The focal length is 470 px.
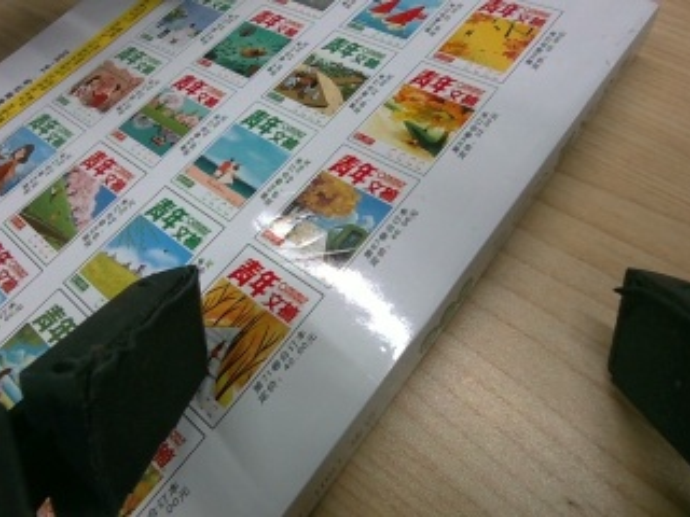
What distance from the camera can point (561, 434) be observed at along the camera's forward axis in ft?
0.310

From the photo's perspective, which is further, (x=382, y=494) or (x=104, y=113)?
(x=104, y=113)

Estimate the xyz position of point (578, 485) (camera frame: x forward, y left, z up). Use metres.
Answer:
(0.089, -0.046, -0.045)

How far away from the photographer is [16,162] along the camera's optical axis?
0.483 ft

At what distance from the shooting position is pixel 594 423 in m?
0.094

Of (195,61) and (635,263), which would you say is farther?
(195,61)

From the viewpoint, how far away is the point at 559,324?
10.6 cm

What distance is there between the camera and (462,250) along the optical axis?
10.1 cm

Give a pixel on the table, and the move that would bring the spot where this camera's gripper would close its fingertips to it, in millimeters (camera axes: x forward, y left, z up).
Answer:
(665, 171), offset (7, -70, 30)

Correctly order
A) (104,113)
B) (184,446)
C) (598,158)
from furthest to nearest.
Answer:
(104,113)
(598,158)
(184,446)

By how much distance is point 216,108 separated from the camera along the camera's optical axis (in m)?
0.140

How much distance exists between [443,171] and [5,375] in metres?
0.106

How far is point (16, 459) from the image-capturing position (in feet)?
0.169

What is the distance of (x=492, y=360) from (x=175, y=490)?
0.070 meters

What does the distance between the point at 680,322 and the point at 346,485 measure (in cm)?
7.0

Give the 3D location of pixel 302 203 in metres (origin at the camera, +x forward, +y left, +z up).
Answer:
(0.116, 0.010, 0.014)

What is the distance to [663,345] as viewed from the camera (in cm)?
7.1

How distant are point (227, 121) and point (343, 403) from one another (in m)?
0.089
